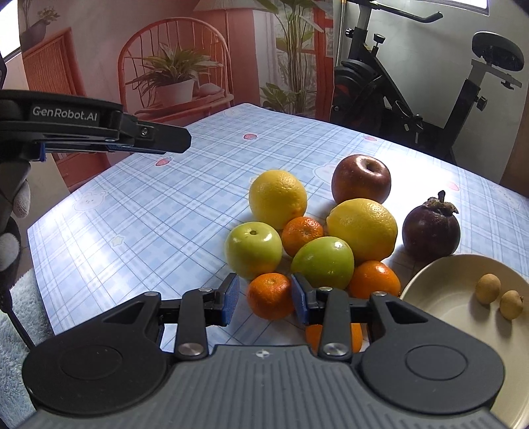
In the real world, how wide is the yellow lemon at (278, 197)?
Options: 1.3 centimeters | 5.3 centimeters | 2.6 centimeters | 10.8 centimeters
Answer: 5.3 centimeters
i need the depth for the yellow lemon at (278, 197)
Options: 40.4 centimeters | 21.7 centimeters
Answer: 21.7 centimeters
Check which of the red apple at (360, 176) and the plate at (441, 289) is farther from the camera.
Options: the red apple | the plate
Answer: the red apple
